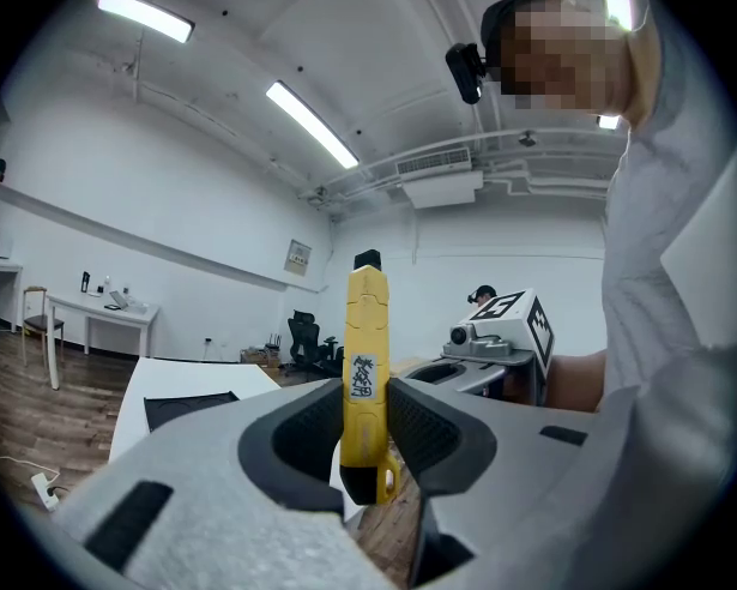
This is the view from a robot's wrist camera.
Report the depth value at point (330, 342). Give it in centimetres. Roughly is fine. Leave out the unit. 264
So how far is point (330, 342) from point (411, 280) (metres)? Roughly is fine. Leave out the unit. 1.52
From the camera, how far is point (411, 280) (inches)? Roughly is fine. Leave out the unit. 100
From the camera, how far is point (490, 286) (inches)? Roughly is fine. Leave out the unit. 78
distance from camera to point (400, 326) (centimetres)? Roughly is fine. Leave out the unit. 249
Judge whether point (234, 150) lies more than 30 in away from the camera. yes
